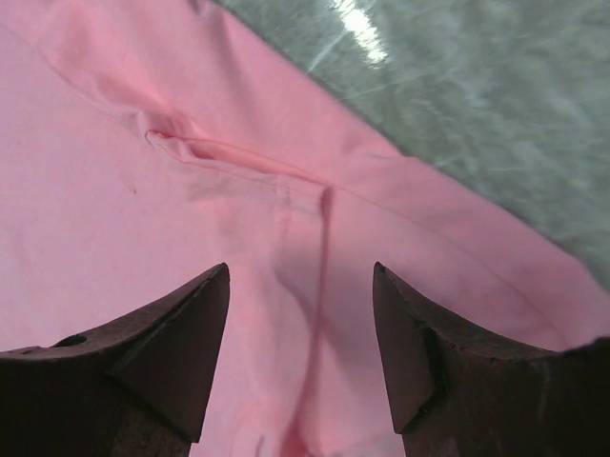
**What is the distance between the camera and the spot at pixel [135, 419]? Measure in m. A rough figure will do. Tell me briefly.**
Depth: 0.07 m.

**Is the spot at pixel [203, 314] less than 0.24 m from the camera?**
Yep.

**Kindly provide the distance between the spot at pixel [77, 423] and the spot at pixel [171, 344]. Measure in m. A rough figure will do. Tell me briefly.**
0.03 m

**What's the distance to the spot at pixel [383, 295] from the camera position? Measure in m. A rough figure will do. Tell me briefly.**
About 0.12 m.

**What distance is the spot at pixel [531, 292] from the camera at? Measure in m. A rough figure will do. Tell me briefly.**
Around 0.15 m.

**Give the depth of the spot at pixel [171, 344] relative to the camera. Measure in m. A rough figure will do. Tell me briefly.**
Roughly 0.09 m.

